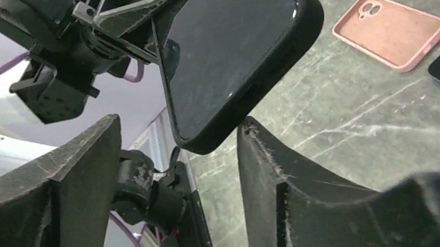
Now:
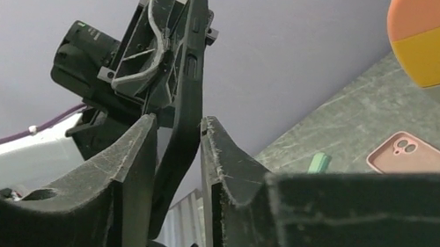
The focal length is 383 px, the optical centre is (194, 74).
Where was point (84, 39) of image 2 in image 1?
moved
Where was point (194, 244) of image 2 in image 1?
[176, 147]
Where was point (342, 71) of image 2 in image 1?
out of view
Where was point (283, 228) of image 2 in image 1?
on the gripper
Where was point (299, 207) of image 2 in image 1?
on the gripper
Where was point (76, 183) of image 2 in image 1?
on the gripper
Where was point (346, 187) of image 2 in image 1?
on the gripper
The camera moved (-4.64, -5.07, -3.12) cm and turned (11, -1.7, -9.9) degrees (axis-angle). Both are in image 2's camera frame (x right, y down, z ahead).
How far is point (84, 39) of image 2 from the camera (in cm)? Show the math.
In image 1: it moved, so can't triangulate
Depth by eye ≈ 39.3 cm
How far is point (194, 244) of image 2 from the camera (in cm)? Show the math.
In image 1: (176, 147)
Lens distortion: small
Without the rotation = (176, 147) rotated by (-11, 1.7, 9.9) degrees = (167, 223)
Parallax in x = 167 - 194 = -27 px
Pixels from centre = 167 - 194 = -27 px
Depth = (focal length × move right - pixels from centre × move ahead) / parallax = (383 × (-4.64) - (-27) × (-3.12)) / (-27) = (-1777.12 - 84.24) / (-27) = -1861.36 / (-27) = 68.9 cm
